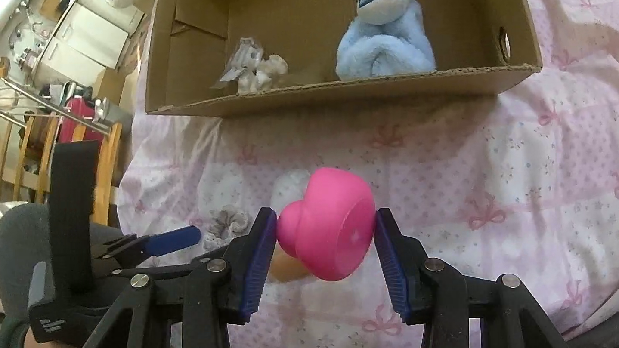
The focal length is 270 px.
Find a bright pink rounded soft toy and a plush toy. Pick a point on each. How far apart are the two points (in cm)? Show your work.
Bright pink rounded soft toy: pixel (327, 229), depth ≈ 9.3 cm
Plush toy: pixel (384, 41), depth ≈ 14.6 cm
Gap in the image plane ≈ 9.9 cm
Depth gap = 14.6 − 9.3 = 5.3 cm
Distance = √(gap in the image plane² + depth gap²) = √(9.9² + 5.3²) = 11.2 cm
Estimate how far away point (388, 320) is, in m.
0.135
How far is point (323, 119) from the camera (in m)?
0.220
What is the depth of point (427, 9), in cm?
19.2
